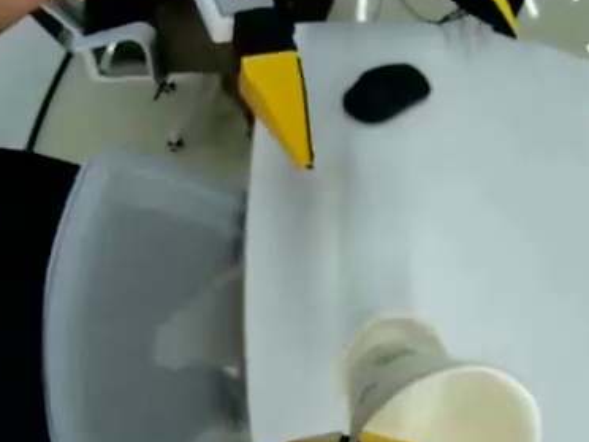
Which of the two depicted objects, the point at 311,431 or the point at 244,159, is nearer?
the point at 311,431

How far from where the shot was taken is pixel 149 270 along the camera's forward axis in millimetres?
270

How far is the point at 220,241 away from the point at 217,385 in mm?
153

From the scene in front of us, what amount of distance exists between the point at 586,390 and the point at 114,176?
0.501 metres

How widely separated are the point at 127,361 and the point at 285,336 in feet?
0.494

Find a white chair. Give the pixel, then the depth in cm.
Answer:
(132, 361), 25.2 cm

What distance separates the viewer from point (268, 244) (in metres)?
0.330

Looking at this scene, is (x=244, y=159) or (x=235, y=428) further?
(x=244, y=159)

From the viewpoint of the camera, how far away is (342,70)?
377mm

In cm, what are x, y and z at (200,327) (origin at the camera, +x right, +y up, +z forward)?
(-9.7, -10.2, 31.8)

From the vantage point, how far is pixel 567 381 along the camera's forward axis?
0.235m

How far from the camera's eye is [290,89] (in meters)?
0.117

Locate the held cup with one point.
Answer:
[455, 423]

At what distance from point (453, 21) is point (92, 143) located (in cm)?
160.4

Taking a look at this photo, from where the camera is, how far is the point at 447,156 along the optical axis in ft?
1.068

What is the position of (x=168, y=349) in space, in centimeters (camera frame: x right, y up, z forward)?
(-12.3, -11.5, 28.7)

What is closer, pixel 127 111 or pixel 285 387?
pixel 285 387

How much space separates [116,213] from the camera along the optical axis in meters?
0.238

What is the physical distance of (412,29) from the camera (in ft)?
1.262
